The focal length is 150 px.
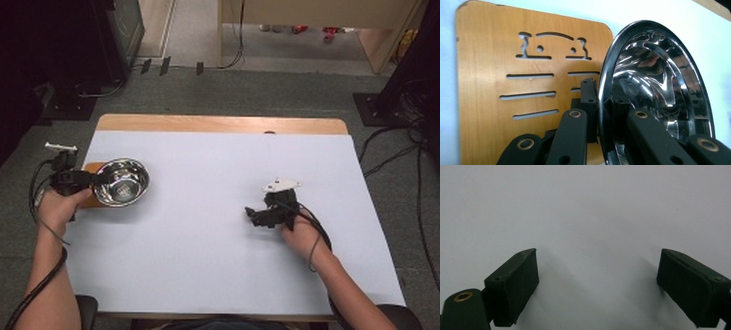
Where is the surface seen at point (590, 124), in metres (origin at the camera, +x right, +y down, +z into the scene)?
(0.002, 0.023, 0.080)

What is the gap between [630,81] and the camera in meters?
0.16

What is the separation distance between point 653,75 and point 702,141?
0.12 metres

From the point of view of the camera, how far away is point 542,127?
11.5cm

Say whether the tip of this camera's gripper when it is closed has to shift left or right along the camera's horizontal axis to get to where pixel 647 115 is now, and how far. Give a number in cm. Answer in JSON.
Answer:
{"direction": "right", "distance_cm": 2.1}

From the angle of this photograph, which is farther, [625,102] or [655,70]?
[655,70]

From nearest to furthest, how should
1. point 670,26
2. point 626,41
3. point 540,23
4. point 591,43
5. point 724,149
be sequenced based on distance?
point 724,149, point 626,41, point 540,23, point 591,43, point 670,26

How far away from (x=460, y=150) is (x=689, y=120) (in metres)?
0.20

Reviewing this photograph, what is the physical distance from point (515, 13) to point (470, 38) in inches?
1.58

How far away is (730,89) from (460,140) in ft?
1.59

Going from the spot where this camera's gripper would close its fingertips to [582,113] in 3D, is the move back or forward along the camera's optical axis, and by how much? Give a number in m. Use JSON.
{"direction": "back", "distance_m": 0.040}

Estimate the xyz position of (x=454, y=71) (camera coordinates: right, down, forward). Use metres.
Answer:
(-0.086, -0.008, 0.098)

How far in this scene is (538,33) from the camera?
0.421 ft

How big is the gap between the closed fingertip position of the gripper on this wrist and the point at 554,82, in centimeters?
3.9

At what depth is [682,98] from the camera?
0.536 feet

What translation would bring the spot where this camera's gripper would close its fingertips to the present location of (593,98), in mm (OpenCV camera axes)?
(-5, 1, -30)

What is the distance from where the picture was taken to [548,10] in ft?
0.47

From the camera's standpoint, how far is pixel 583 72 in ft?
0.47

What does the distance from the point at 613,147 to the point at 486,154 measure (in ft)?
0.27

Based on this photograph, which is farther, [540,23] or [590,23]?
[590,23]

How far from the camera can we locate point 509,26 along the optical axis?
0.385 ft

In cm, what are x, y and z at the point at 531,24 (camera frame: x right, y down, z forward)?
(-4.7, -4.9, 12.6)

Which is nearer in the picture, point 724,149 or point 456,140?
point 724,149

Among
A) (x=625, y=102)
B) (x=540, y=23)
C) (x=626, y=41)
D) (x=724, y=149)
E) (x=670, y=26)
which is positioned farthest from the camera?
(x=670, y=26)

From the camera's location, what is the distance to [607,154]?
76 mm

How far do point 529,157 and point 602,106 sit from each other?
0.04 meters

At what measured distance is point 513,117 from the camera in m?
0.11
